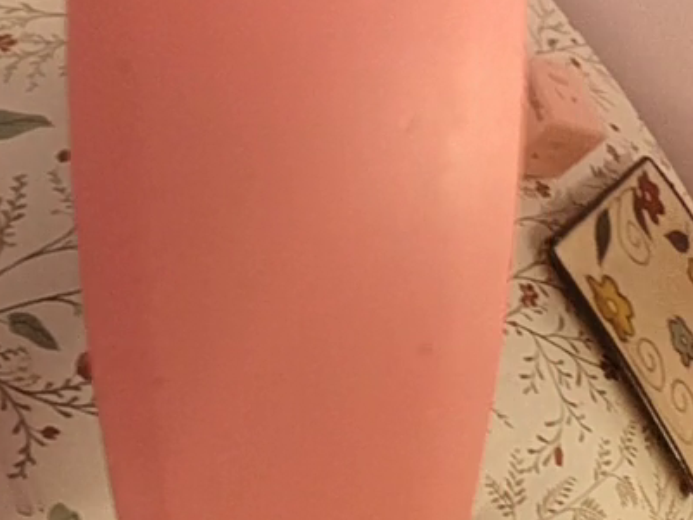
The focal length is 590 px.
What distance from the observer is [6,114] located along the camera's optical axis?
0.23 metres

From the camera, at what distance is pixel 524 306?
327 millimetres

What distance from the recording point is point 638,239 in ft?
1.32

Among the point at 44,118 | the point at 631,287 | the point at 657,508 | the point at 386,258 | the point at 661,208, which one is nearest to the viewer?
the point at 386,258

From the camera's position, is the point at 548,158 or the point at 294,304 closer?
the point at 294,304

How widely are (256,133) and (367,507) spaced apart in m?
0.03

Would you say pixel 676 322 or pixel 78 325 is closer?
pixel 78 325

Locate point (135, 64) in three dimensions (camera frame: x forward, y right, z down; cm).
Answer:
(3.3, -1.3, -1.2)

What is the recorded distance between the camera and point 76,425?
19.4cm

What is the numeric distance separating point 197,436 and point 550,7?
2.018 feet

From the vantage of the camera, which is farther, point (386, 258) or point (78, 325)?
point (78, 325)

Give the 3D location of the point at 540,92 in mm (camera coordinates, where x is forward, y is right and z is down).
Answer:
(333, 118, -100)

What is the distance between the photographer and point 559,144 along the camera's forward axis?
0.35 metres

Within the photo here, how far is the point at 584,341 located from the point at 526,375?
6.1 centimetres

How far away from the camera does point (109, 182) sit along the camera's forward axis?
35 millimetres

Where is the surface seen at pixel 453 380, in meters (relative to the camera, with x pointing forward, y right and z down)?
(0.041, 0.008, 0.008)

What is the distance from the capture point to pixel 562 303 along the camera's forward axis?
345 mm

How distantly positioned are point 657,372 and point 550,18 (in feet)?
1.19

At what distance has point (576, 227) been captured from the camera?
35.4 cm

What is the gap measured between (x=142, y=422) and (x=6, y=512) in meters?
0.18

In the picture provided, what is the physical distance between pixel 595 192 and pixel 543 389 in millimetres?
183

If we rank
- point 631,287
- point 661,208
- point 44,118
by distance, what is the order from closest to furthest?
point 44,118, point 631,287, point 661,208

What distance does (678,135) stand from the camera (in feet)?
1.80
